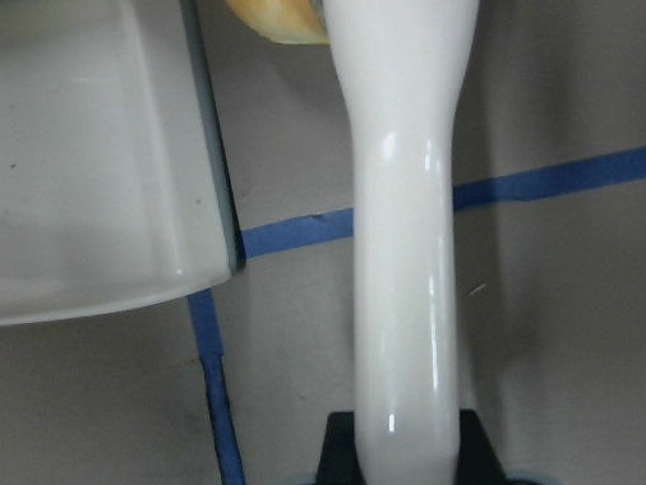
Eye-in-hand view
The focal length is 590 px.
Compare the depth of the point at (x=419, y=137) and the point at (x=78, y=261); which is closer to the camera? the point at (x=419, y=137)
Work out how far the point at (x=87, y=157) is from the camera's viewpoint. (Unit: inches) roughly 9.0 inches
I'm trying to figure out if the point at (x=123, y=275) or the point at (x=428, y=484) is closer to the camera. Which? the point at (x=428, y=484)
